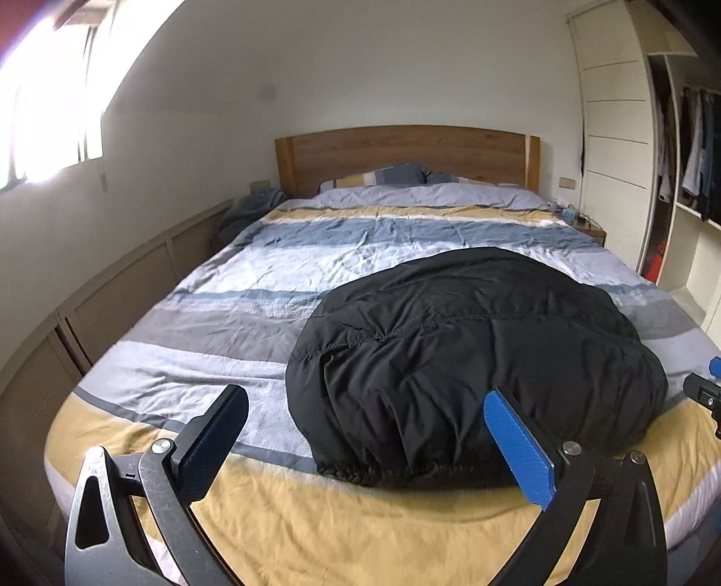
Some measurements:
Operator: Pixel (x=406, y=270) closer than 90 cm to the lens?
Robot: yes
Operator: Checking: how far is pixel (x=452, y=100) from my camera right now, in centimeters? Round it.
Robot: Looks like 140 cm.
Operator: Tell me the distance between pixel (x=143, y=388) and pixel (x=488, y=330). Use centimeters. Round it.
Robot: Roughly 57 cm.
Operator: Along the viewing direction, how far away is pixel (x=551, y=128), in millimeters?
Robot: Looks like 1378 mm.
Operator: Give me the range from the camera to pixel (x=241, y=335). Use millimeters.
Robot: I'd say 520 mm.
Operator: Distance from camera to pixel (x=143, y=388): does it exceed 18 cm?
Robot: yes
